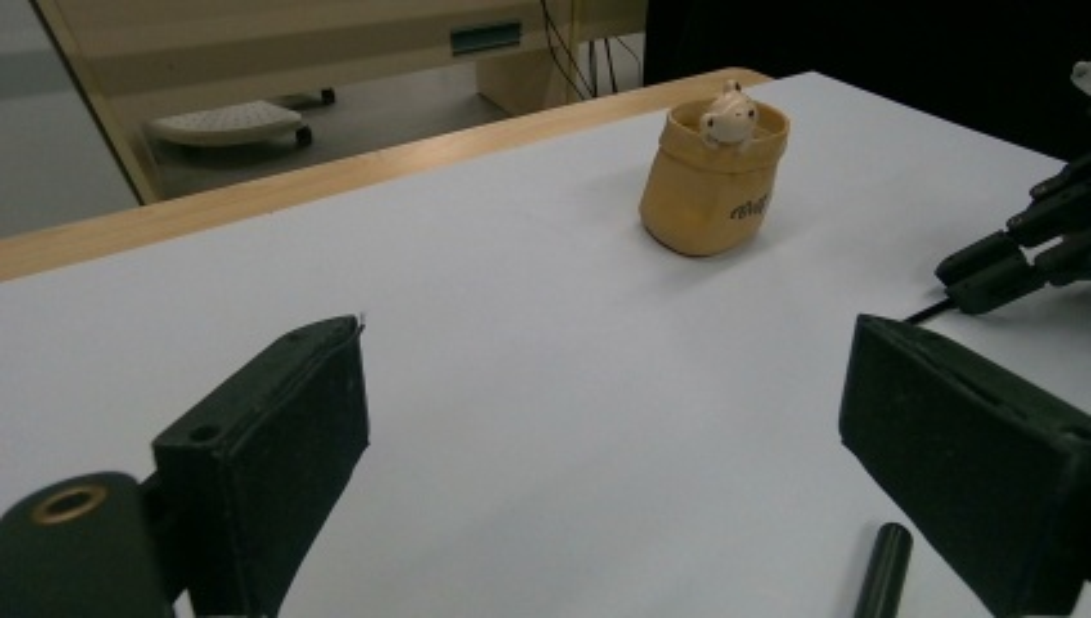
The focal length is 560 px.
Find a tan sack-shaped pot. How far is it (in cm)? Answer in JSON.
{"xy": [711, 184], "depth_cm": 32.6}
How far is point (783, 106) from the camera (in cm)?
55.8
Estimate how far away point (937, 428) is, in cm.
7.4
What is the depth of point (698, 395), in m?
0.27
